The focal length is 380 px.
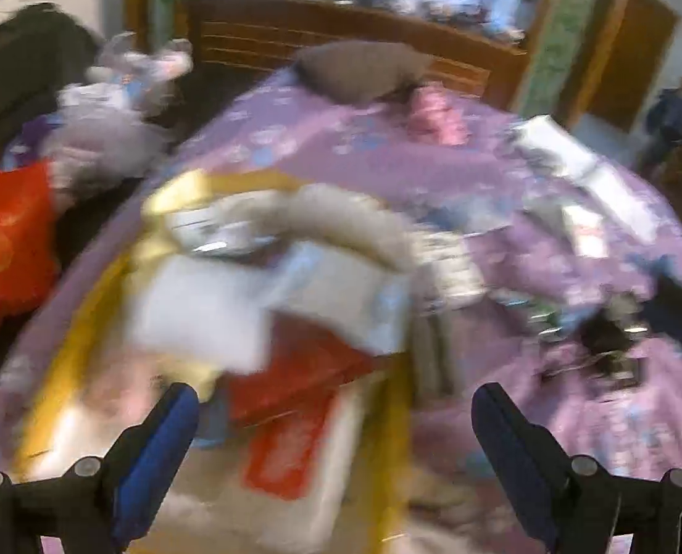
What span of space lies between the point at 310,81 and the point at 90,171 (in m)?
0.599

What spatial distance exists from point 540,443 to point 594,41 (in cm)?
147.8

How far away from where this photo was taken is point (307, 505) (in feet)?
0.493

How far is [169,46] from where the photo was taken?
0.924m

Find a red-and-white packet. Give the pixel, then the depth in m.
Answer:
(295,446), 0.177 m

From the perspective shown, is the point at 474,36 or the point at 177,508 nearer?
the point at 177,508

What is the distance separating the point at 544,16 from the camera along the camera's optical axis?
894mm

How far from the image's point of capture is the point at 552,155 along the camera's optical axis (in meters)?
0.561

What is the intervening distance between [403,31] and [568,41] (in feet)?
2.133

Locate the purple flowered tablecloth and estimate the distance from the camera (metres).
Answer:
(616, 440), 0.243 metres

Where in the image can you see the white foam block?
[202,307]

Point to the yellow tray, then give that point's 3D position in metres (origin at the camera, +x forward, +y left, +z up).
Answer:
(63,378), at (0.169, 0.158, -0.058)

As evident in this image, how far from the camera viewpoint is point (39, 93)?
2.511 feet

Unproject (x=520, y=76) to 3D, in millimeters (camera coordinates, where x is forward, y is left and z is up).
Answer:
(1053, -610, 682)

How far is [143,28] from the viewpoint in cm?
114.6

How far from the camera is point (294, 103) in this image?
0.509 m

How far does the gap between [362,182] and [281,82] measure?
289 millimetres

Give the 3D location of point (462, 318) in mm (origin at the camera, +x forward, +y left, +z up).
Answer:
(307, -103, -35)

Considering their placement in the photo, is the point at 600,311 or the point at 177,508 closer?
the point at 177,508

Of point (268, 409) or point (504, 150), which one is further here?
point (504, 150)

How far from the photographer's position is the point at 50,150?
67.5 cm
